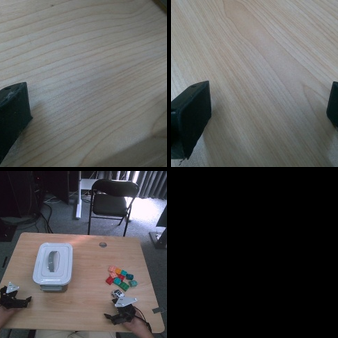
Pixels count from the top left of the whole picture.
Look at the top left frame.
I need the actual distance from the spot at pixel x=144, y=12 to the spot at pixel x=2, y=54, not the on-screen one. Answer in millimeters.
roughly 128 mm
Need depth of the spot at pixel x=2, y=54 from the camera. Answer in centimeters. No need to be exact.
roughly 12 cm
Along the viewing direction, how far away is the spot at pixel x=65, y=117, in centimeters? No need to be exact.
roughly 10 cm
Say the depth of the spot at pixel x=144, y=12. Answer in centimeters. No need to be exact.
roughly 14 cm
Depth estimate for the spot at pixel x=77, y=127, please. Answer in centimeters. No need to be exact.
roughly 10 cm
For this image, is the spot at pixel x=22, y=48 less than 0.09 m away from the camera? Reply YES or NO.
NO
